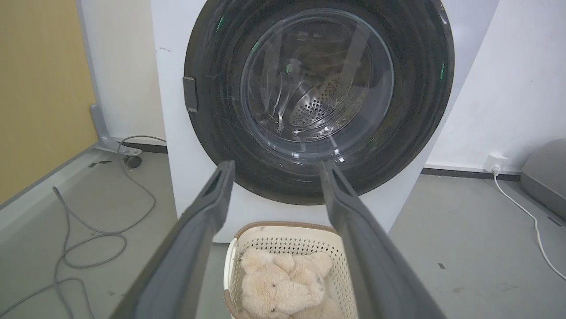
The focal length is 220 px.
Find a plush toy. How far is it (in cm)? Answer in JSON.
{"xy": [276, 297], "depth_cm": 41.7}
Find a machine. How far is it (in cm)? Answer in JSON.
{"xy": [305, 82], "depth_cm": 46.6}
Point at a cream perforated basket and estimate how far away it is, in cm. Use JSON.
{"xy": [297, 238], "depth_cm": 58.1}
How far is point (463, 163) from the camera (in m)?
1.163
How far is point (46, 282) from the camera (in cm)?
49.9
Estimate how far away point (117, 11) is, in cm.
76.3
